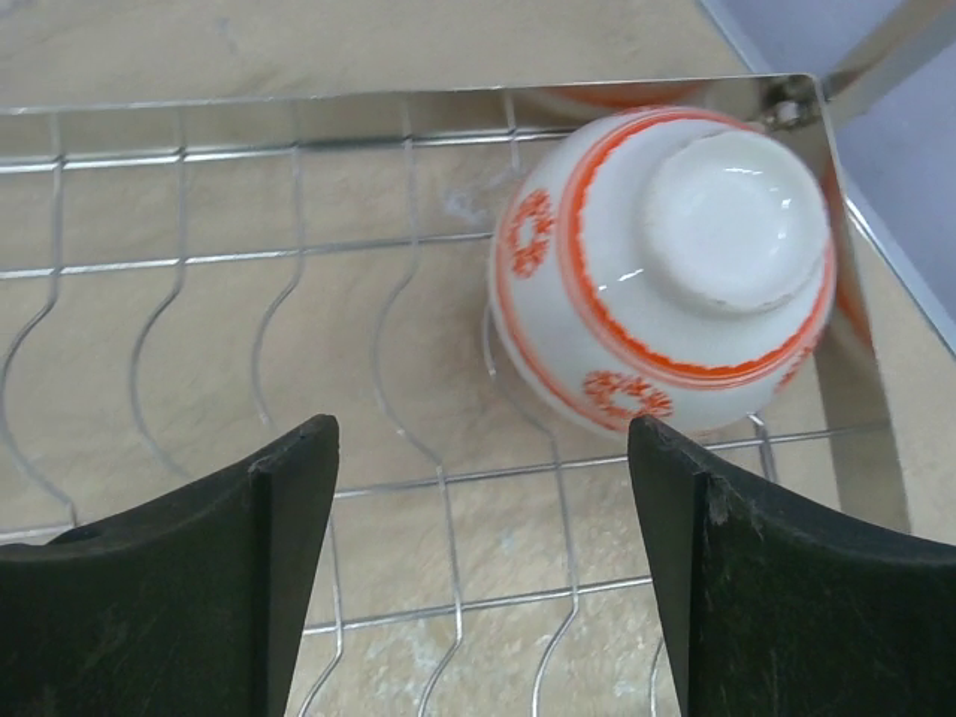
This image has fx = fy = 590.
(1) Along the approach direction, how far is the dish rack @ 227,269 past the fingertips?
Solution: Still 3.9 inches.
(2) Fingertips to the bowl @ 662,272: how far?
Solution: Around 2.3 inches to the bowl @ 662,272.
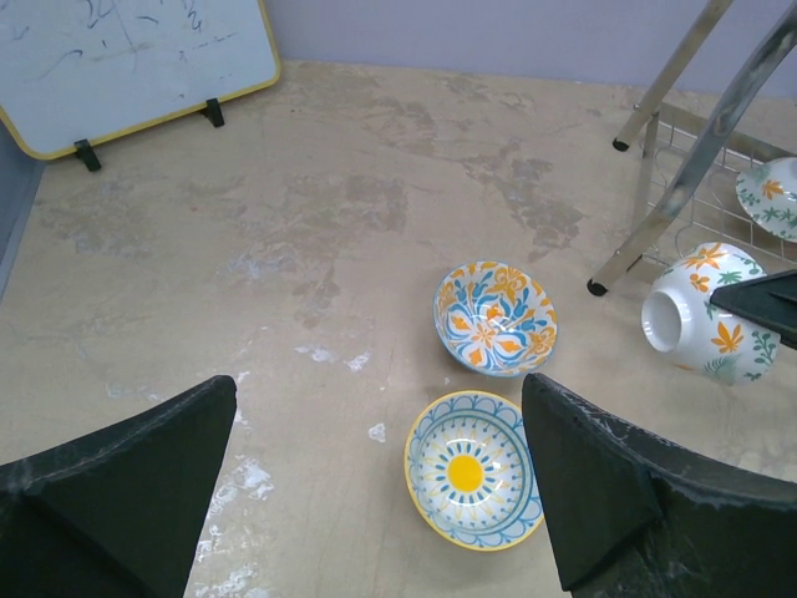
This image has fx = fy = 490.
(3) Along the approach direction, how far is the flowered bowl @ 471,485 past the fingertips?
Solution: Still 3.3 inches.
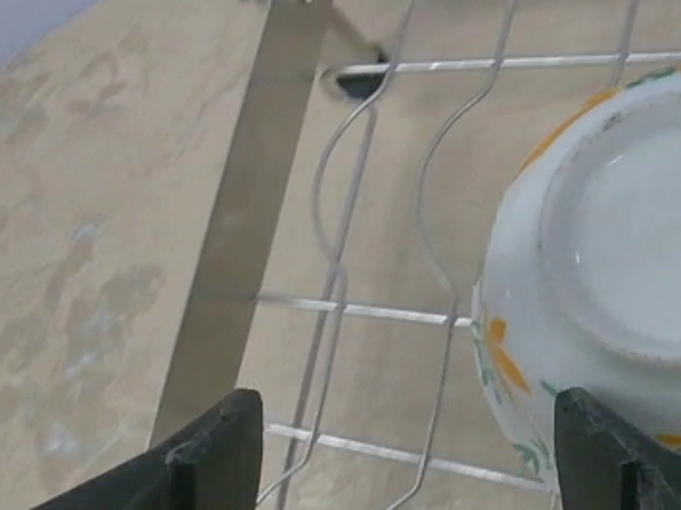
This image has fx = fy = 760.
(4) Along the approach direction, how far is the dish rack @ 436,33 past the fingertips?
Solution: Still 7.9 inches.
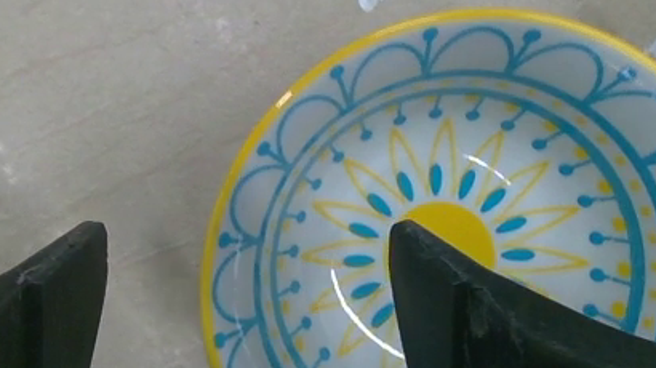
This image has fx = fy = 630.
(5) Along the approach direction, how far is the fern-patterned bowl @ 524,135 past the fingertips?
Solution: Still 1.0 inches.
